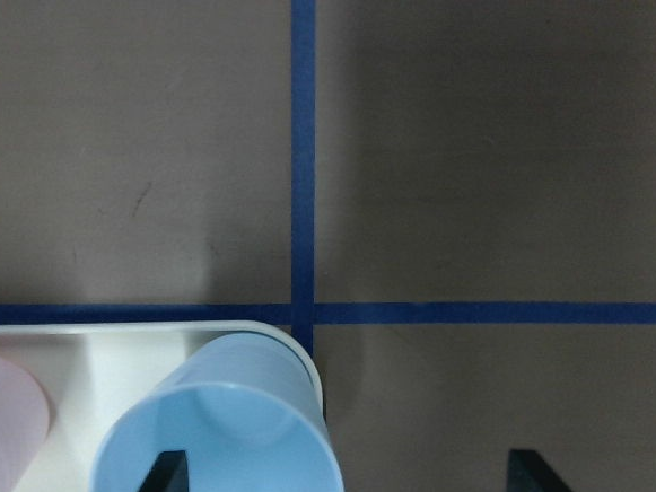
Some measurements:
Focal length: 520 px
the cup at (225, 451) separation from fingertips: 94mm.
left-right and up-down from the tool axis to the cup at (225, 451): Left 52mm, down 31mm.
